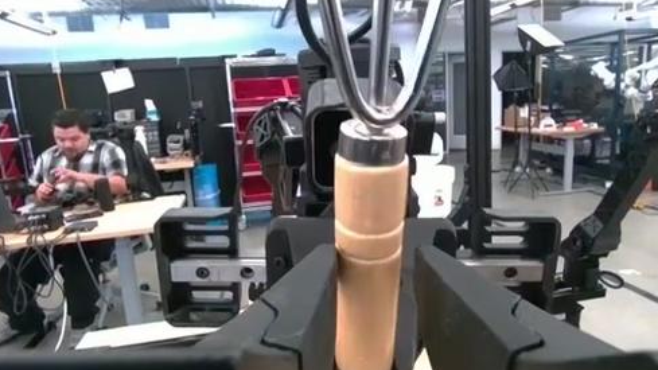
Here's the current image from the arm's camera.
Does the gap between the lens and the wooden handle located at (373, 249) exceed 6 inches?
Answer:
No.
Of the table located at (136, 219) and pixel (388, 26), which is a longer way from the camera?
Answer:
The table located at (136, 219).
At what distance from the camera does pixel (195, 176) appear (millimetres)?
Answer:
4373 millimetres.
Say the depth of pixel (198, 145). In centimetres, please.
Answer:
455.3 centimetres.
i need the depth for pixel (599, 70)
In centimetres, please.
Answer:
493.6 centimetres.
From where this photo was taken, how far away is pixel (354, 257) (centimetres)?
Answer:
10.5 centimetres.
